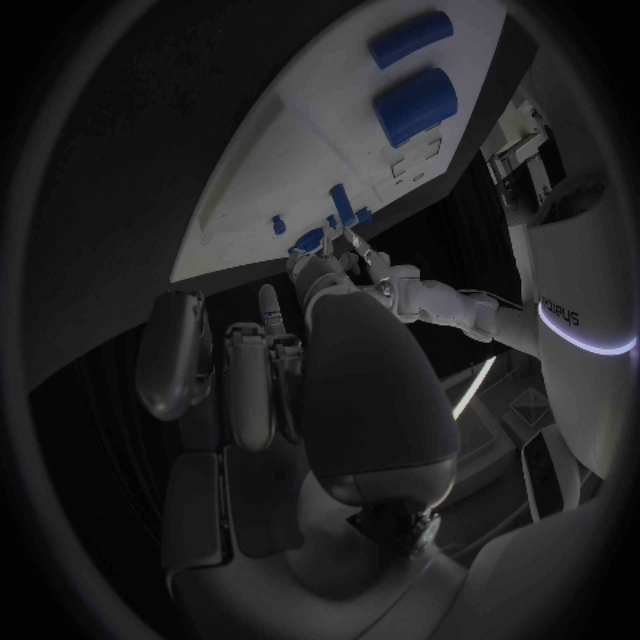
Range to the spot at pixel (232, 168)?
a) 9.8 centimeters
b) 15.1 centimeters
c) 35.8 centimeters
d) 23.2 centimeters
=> a
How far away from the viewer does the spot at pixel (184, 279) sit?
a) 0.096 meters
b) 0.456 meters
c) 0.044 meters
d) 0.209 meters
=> d
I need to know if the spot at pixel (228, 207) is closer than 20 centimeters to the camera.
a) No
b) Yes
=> b
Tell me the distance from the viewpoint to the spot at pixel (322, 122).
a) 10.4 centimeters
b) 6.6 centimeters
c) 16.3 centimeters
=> a
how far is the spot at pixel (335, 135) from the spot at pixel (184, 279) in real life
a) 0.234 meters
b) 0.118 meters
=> a
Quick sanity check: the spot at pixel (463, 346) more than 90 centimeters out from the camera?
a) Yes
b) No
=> a
